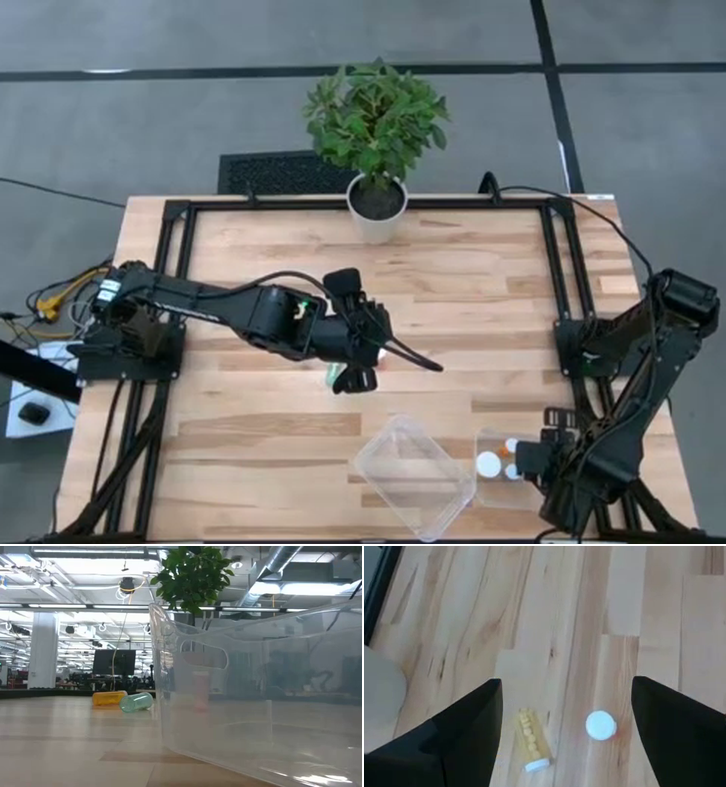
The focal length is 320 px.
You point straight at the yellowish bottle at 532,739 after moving 0.02 meters to the left and 0.18 meters down.
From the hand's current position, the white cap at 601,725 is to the right.
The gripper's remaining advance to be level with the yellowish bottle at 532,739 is 0.21 meters.
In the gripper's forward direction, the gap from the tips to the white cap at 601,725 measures 0.15 meters.
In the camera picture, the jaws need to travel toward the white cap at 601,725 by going down.
